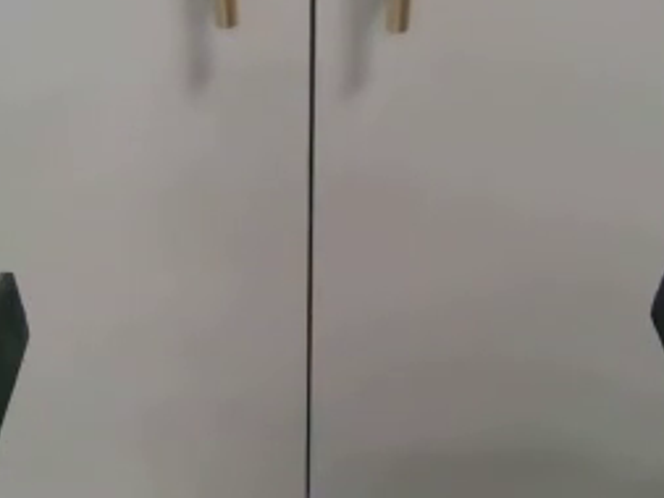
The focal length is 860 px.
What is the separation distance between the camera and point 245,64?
395 mm

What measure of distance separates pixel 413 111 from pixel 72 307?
232 millimetres

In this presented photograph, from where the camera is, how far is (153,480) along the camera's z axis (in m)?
0.61

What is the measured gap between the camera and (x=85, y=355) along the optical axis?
0.52 meters

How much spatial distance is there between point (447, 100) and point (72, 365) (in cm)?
28.9

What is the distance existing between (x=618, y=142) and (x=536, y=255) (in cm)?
7.5

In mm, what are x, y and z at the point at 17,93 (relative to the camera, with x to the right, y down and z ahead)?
(-151, -74, 404)

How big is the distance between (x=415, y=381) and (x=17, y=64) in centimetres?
29.6

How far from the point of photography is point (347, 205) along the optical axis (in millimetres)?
446

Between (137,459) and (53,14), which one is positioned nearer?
(53,14)

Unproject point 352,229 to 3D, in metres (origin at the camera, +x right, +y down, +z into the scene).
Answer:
(0.009, -0.010, 0.456)

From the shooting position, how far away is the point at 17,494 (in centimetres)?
63.1

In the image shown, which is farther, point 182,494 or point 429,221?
point 182,494

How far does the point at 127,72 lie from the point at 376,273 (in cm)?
17.2

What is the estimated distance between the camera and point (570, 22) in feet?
1.26

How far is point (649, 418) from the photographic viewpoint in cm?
56.0

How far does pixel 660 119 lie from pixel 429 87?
0.358 ft

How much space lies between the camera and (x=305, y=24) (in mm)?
383

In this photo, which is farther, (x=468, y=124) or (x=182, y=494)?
(x=182, y=494)

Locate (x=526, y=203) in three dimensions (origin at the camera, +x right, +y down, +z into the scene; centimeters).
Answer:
(9.6, -2.3, 44.4)

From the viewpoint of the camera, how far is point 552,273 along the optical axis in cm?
47.7
